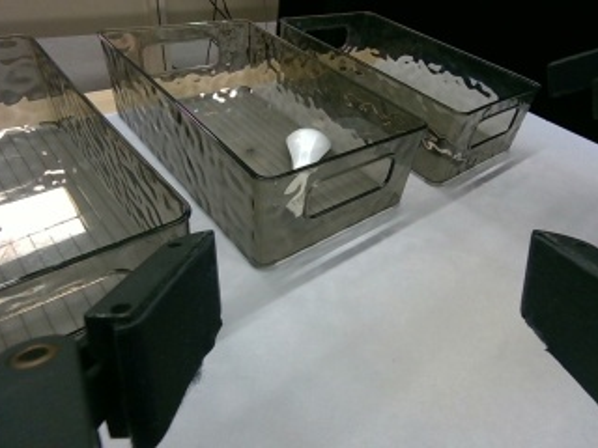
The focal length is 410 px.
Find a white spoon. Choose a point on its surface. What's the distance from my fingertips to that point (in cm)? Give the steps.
Where the fingertips would meet: at (374, 251), depth ≈ 11.4 cm
White spoon: at (309, 144), depth ≈ 36.8 cm
Ahead = object depth - fingertip depth = 36.8 - 11.4 = 25.4 cm
Right of the fingertips ≈ -3.8 cm
Down from the fingertips ≈ -8.0 cm
Straight-line distance = √(ahead² + right² + down²) = √(25.4² + (-3.8)² + (-8.0)²) = 26.9 cm
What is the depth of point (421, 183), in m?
0.387
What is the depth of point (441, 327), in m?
0.264
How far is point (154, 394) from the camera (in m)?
0.063
